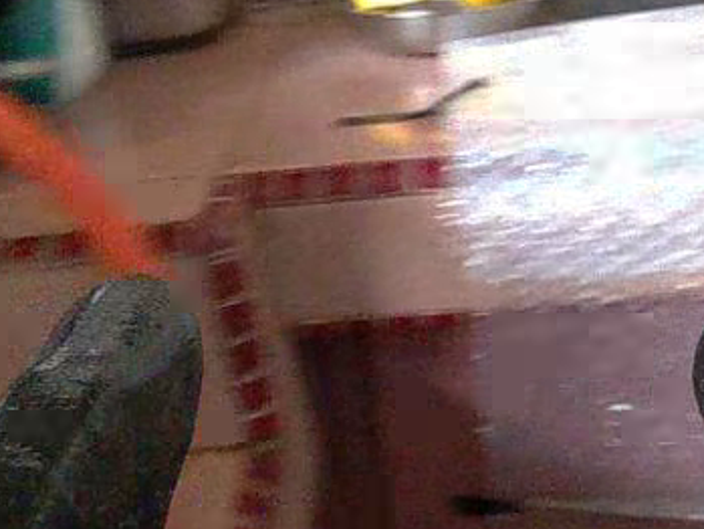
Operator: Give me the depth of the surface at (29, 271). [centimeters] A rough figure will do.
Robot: 33
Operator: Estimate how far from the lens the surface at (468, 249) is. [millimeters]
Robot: 341
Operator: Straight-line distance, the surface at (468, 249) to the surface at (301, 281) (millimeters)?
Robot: 81
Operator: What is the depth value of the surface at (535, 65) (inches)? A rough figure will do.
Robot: 16
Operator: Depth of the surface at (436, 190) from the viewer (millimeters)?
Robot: 344
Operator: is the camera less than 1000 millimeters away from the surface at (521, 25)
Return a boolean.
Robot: True
